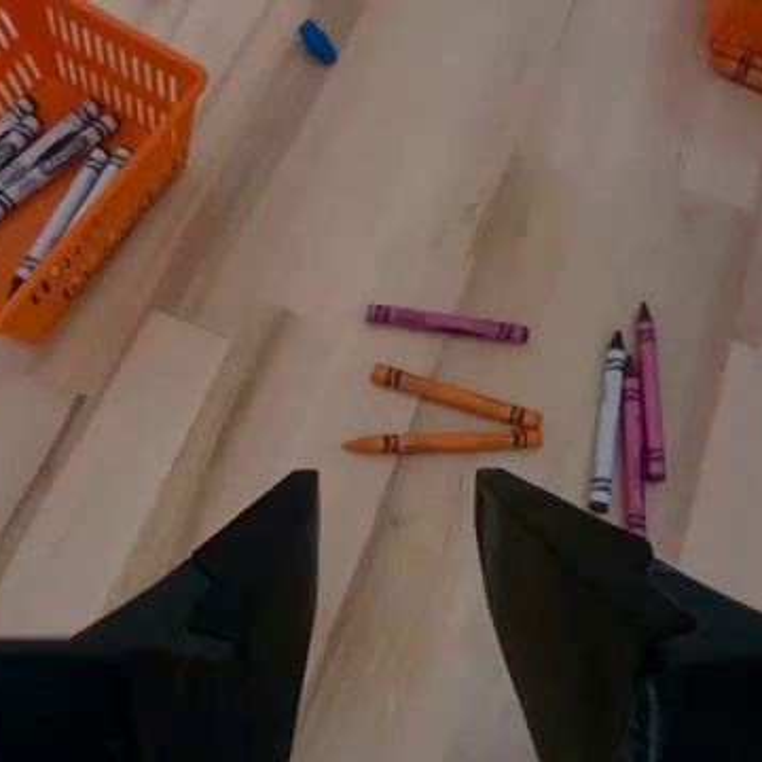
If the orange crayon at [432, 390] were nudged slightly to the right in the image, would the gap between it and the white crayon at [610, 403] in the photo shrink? Yes.
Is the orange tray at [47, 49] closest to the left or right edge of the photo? Left.
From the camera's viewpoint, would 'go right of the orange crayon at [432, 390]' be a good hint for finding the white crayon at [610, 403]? Yes.
